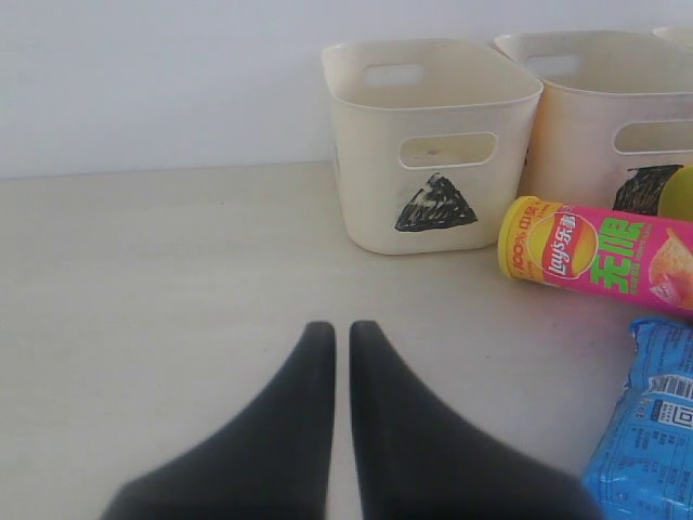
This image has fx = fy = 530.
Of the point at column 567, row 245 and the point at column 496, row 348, the point at column 496, row 348 is lower.
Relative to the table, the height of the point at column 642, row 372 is 5 centimetres.
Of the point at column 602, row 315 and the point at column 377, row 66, the point at column 377, row 66 is higher.
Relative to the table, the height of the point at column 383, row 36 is 15 centimetres.
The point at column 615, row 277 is 7 centimetres above the table.
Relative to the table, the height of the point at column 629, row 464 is 5 centimetres.
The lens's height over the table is 27 centimetres.
